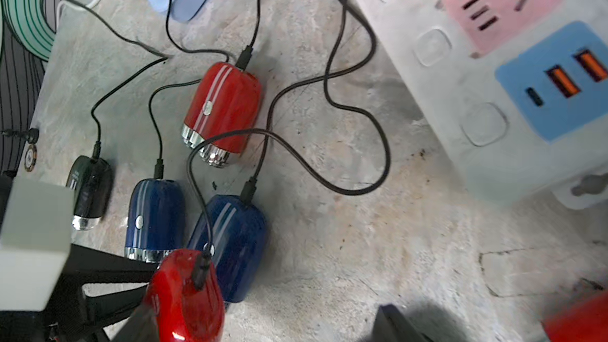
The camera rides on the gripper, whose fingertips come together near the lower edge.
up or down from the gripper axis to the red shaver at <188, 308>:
down
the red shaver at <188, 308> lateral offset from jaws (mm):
35 to the left
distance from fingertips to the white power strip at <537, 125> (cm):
13.0
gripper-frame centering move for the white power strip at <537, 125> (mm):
110 to the right / 25 up
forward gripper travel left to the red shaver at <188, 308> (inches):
2.1
